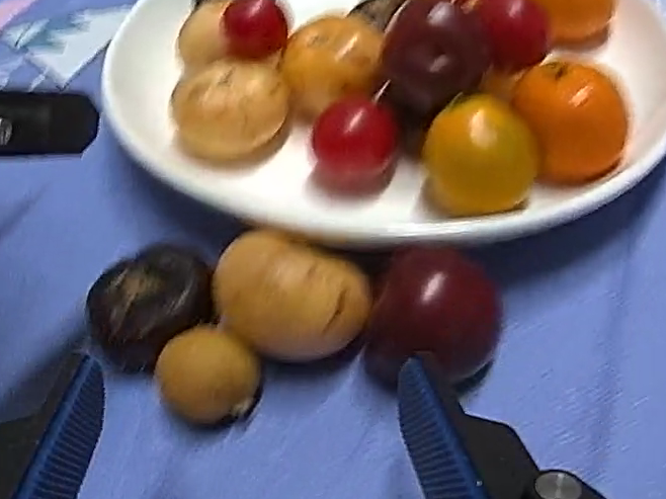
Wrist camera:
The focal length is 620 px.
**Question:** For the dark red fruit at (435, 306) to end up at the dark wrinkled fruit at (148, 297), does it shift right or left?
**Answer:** left

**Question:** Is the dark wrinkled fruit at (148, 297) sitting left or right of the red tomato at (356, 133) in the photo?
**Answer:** left

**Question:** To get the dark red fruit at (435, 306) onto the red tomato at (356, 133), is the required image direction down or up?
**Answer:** up

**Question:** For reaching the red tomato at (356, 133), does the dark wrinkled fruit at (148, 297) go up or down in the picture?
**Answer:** up

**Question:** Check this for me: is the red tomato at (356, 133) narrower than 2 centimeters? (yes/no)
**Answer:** no

